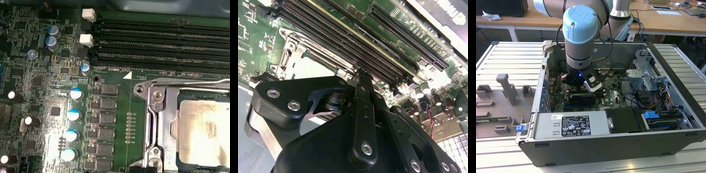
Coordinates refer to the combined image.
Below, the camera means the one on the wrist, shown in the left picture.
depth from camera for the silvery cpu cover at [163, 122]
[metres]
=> 0.17
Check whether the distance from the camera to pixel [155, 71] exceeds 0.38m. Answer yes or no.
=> No
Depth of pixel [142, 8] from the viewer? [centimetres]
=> 20
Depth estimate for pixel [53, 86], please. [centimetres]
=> 19
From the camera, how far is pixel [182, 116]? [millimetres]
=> 172
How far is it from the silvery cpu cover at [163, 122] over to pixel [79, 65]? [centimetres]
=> 7
